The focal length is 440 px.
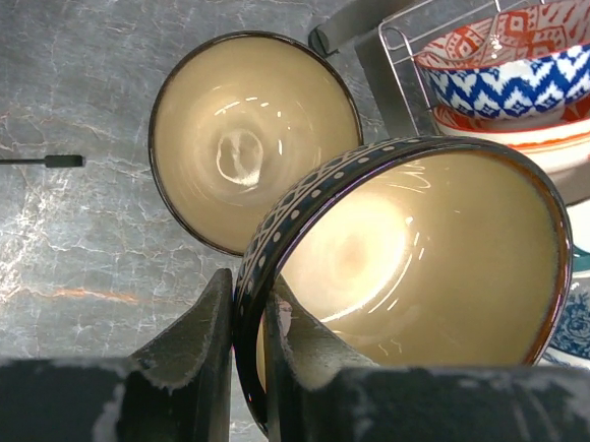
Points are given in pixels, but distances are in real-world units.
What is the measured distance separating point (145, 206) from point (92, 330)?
92mm

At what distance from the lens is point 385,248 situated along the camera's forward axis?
0.601ft

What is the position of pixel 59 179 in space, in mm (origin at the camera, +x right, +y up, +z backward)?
(-153, 27, -272)

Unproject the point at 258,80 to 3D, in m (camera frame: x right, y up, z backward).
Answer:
(-0.021, 0.079, -0.247)

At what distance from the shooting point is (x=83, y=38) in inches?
10.67

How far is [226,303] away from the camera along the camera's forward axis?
110mm

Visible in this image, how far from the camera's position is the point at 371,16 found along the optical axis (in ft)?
0.870

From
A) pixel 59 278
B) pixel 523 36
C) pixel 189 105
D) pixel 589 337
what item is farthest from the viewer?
pixel 589 337

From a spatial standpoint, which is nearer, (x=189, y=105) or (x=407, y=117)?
(x=189, y=105)

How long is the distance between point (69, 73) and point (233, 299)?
0.741ft

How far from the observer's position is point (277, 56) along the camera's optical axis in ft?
0.814

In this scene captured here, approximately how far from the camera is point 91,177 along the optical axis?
279 mm

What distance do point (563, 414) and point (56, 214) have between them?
0.976ft

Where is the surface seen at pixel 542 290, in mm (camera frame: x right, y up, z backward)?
(85, -24, -159)

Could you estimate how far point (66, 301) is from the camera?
0.917 ft

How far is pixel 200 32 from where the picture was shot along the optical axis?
0.298 m

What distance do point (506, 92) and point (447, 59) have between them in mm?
85

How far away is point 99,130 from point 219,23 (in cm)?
11.1

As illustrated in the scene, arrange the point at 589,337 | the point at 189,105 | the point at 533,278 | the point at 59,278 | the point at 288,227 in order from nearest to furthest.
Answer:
the point at 288,227 → the point at 533,278 → the point at 189,105 → the point at 59,278 → the point at 589,337

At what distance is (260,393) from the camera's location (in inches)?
4.80

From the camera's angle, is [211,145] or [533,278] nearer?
[533,278]

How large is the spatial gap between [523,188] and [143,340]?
255 mm

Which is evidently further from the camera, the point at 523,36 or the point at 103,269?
the point at 523,36
